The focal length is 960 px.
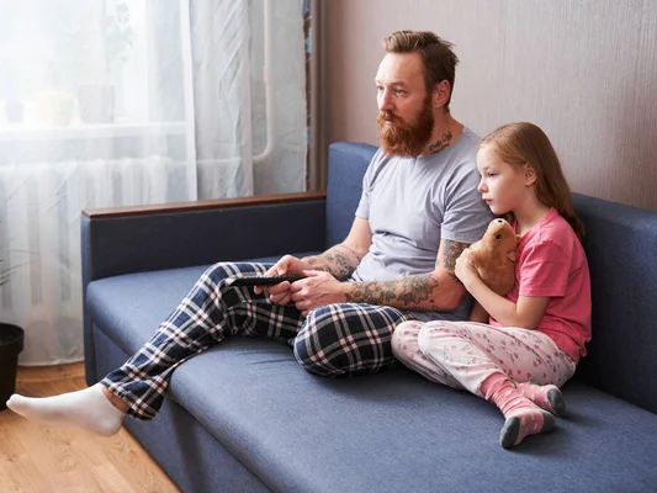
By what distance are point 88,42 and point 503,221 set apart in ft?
5.81

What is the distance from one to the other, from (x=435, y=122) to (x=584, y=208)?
0.45 meters

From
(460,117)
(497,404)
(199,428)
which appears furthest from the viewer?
(460,117)

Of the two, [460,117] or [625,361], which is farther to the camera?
[460,117]

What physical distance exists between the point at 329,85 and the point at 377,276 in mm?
1404

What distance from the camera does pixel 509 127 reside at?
2.18 metres

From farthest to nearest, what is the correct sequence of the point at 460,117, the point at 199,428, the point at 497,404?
the point at 460,117 → the point at 199,428 → the point at 497,404

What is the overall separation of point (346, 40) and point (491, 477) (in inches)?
86.8

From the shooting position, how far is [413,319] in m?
2.29

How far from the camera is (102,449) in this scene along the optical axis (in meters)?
2.75

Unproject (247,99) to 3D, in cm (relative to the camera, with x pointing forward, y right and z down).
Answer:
(353, -30, -54)

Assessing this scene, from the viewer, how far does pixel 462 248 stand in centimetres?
229

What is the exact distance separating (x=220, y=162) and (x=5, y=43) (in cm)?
84

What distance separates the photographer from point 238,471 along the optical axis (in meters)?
2.07

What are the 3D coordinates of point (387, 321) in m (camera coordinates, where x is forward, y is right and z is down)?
(2.20, 0.14, 0.17)

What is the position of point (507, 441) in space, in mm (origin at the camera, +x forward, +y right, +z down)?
(1778, 330, 361)

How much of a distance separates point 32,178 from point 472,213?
168 cm

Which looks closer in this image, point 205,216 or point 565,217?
point 565,217

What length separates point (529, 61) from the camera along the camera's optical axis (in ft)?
8.57

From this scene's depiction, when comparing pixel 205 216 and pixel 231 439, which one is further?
pixel 205 216

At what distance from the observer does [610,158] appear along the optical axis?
2388 mm

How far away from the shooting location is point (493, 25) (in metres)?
2.74

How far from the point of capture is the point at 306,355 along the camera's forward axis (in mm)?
2133
